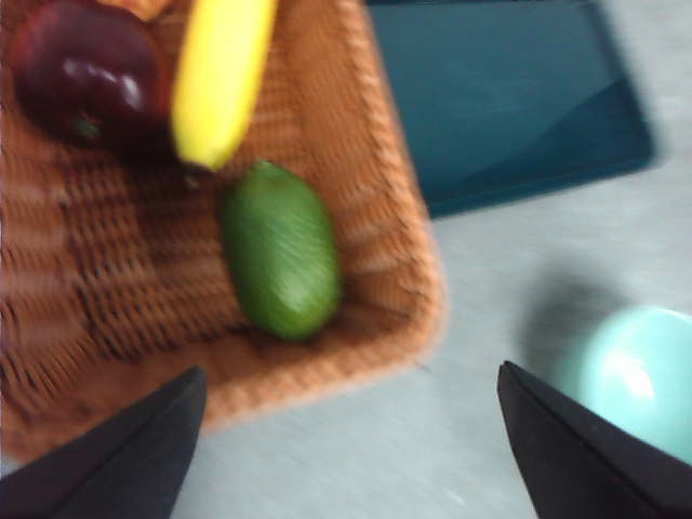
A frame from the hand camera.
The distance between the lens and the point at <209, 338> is 25.5 centimetres.
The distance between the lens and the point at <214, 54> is 24.0 centimetres.
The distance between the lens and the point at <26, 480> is 7.4 centimetres.
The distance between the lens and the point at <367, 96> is 25.2 centimetres.
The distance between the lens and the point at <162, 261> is 25.6 centimetres.
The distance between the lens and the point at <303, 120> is 29.4 centimetres.
